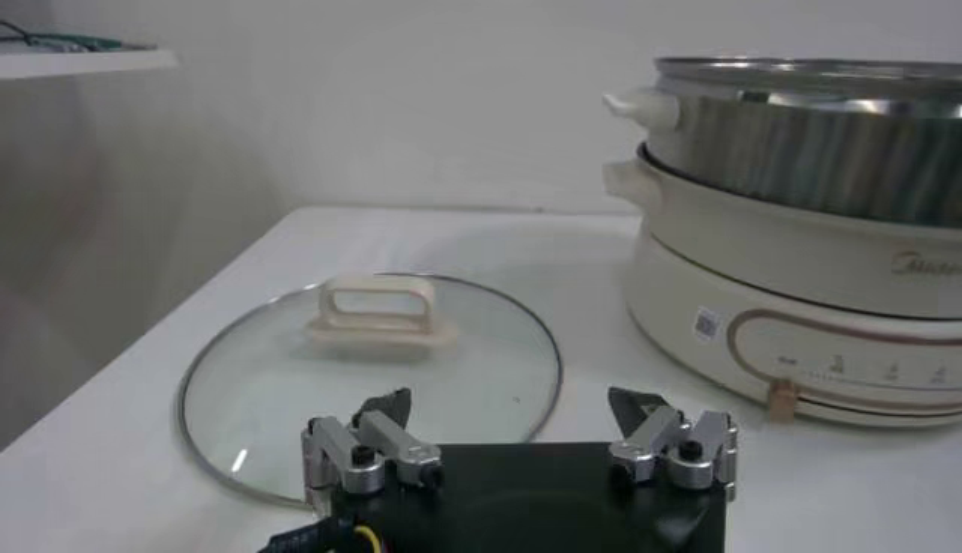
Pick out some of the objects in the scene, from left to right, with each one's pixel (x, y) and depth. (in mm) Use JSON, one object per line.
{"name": "white shelf", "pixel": [89, 62], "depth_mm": 434}
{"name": "glass pot lid", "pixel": [477, 365], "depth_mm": 387}
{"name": "stainless steel steamer pot", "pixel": [857, 139], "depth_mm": 255}
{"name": "white electric cooker", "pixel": [862, 319], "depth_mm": 288}

